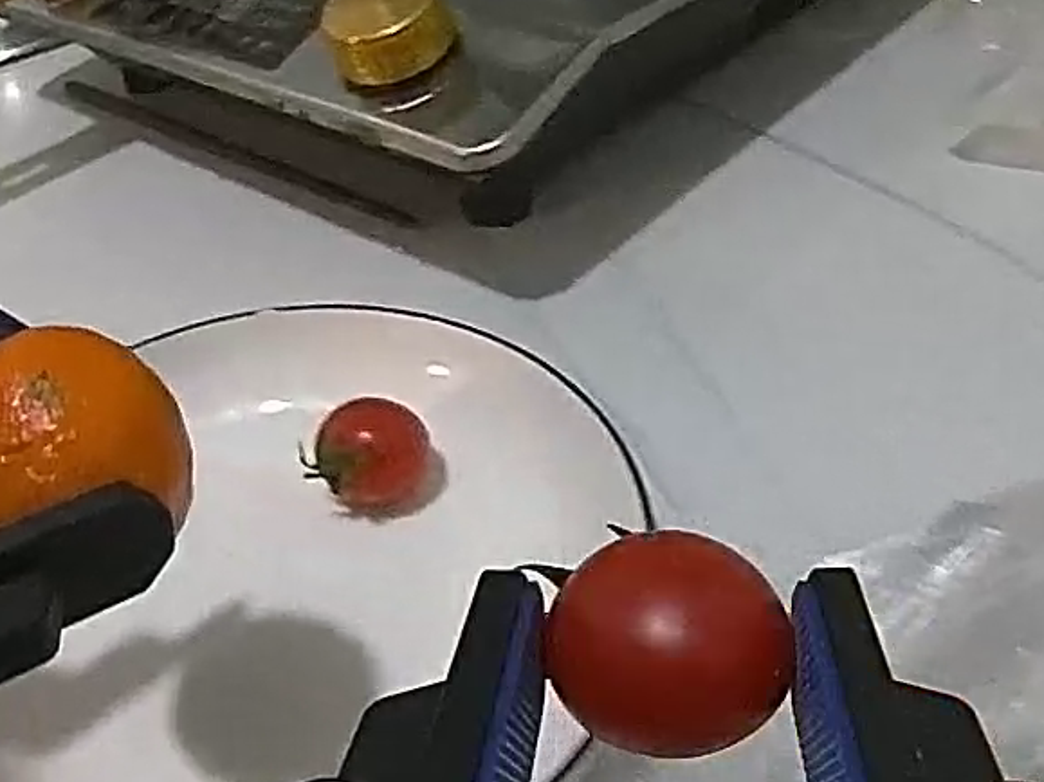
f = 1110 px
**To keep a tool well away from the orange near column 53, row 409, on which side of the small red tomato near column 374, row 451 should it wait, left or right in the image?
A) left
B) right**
B)

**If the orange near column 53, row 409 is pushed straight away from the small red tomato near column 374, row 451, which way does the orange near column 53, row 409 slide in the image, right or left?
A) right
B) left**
B)

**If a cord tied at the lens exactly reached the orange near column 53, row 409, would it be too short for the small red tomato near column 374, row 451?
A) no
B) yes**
B)

